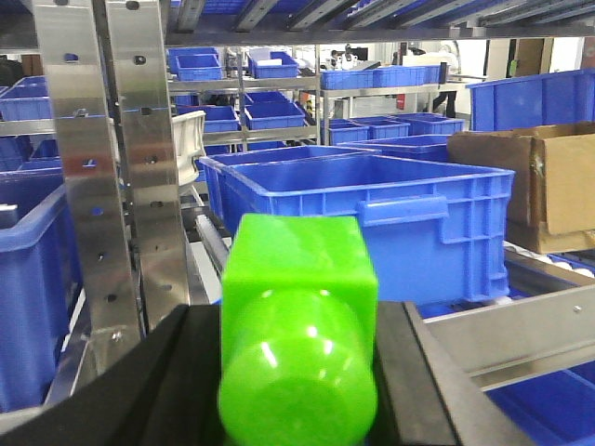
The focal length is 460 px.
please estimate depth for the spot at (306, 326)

It's about 7.8 centimetres away.

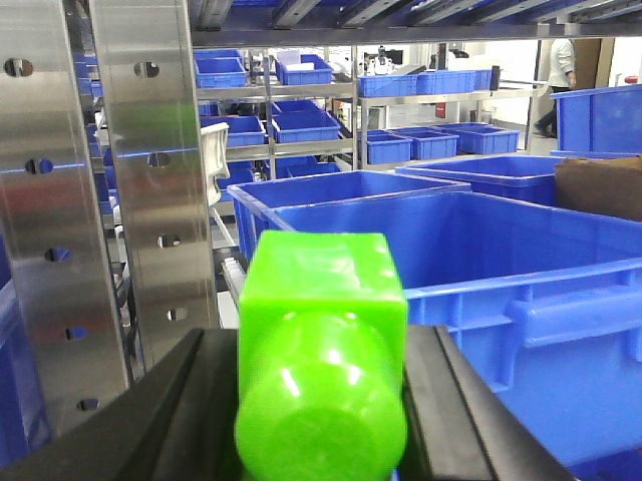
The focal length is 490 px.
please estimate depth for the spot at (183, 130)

It's about 27.5 centimetres away.

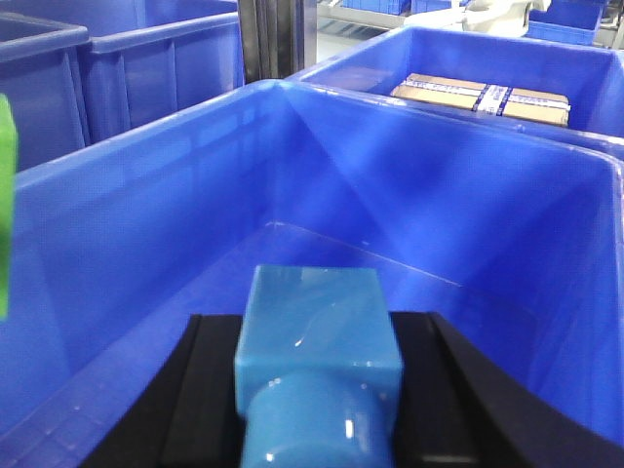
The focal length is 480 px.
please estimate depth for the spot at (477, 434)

It's about 7.5 centimetres away.

